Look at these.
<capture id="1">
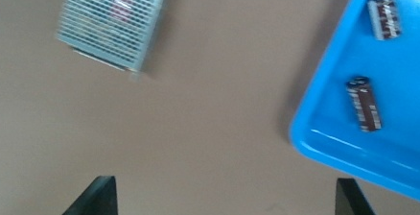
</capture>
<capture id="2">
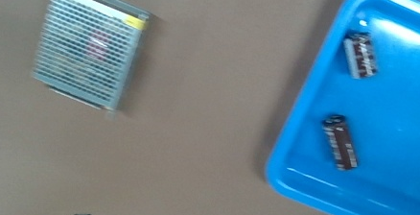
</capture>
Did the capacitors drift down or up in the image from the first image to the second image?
Down.
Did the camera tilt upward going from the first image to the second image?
Yes.
